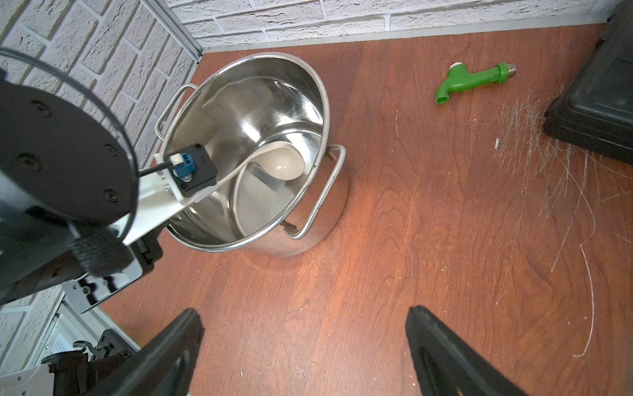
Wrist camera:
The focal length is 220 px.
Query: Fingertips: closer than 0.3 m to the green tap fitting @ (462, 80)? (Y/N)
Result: N.
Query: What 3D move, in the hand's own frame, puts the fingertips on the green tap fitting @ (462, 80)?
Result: Right 0.251 m, then up 0.082 m, then forward 0.339 m.
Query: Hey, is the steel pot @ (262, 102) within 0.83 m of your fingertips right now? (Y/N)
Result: Y.
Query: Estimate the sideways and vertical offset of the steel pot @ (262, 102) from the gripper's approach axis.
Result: Left 0.083 m, then up 0.047 m.
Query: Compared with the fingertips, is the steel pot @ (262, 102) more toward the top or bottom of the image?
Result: Top.
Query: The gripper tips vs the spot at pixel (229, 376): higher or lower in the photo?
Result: Higher.
